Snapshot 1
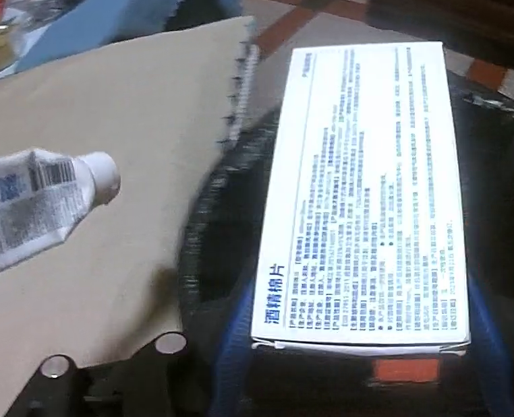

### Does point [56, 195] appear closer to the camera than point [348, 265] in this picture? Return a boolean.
false

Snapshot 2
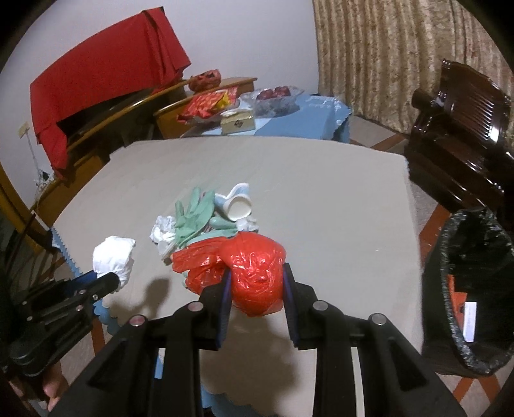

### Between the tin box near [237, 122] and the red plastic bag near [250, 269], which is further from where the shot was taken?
the tin box

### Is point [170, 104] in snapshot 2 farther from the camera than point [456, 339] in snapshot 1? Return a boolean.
true

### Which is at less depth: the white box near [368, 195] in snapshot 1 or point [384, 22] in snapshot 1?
the white box near [368, 195] in snapshot 1

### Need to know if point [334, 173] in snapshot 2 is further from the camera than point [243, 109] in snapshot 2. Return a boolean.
false

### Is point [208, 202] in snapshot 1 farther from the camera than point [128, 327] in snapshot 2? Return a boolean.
true

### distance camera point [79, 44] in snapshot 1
645 mm

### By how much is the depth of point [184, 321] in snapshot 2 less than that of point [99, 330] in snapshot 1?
261 mm

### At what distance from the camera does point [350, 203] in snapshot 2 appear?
342 mm

